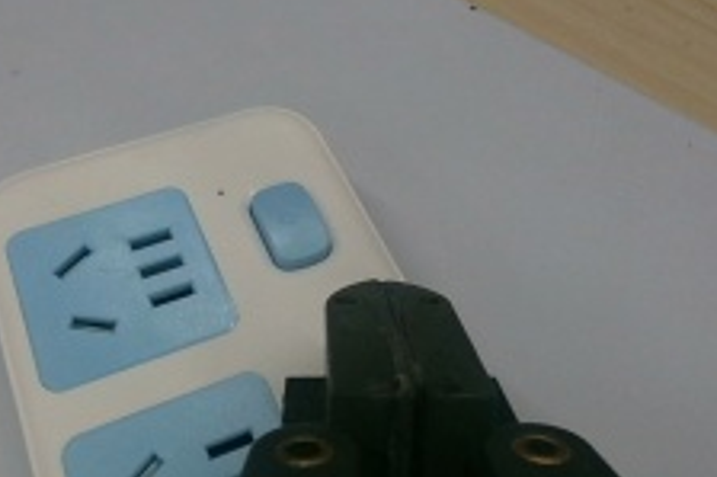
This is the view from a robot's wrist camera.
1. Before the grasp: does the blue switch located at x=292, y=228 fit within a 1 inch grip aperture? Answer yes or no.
yes
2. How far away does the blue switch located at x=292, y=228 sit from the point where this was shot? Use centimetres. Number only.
12.9
